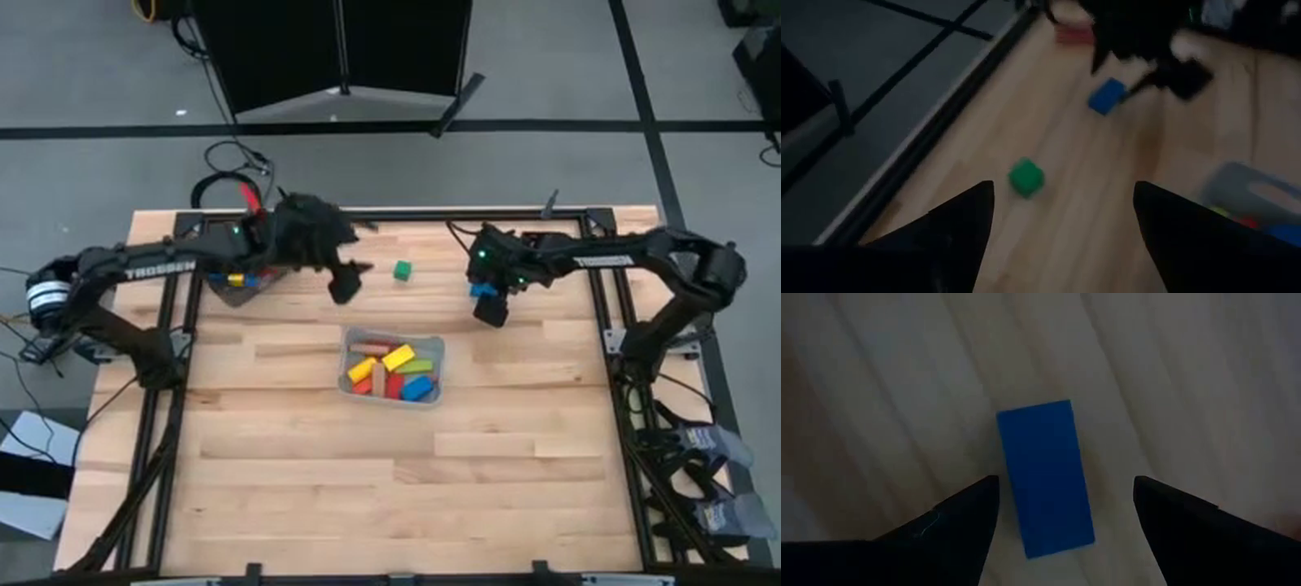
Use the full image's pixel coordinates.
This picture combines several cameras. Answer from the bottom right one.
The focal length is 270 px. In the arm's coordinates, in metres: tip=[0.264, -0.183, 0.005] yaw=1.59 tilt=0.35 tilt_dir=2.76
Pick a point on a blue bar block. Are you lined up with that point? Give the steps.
Blue bar block: at (1045, 479)
Where the gripper would land: (1069, 485)
Offset right in the image ~ -0.010 m
Offset up in the image ~ 0.003 m
Image right, in the arm's axes = (cos(yaw), sin(yaw)) = (cos(1.59), sin(1.59)) = (-0.019, 1.000)
Image up, in the arm's axes = (-sin(yaw), cos(yaw)) = (-1.000, -0.019)
Move = offset right * image right + offset up * image up = -0.010 * (-0.019, 1.000) + 0.003 * (-1.000, -0.019) = (-0.003, -0.010) m
Target = tip + move = (0.264, -0.183) + (-0.003, -0.010) = (0.261, -0.193) m
Length of the move = sqrt((-0.003)**2 + (-0.010)**2) = 0.010 m
Lined up (within 0.02 m)? 0.010 < 0.02, so yes
